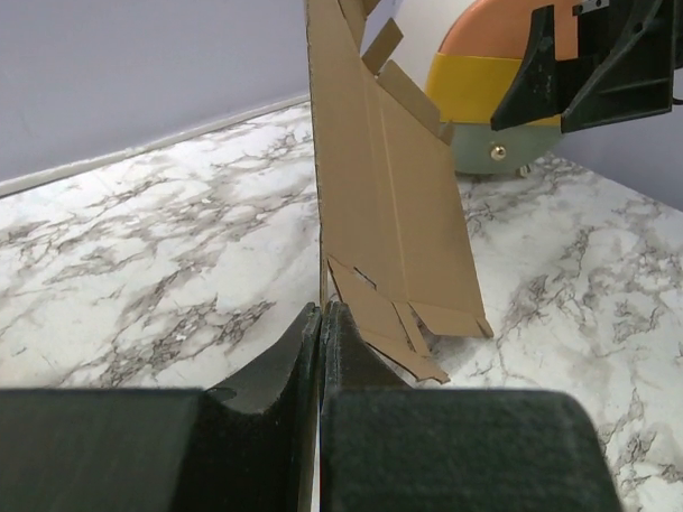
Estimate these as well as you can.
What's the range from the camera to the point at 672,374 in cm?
41cm.
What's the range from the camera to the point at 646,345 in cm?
43cm.
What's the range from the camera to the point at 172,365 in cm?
37cm.
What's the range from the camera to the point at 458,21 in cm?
47cm.
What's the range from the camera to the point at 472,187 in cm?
62cm.
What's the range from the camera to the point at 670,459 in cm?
35cm.
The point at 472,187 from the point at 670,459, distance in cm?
39cm.
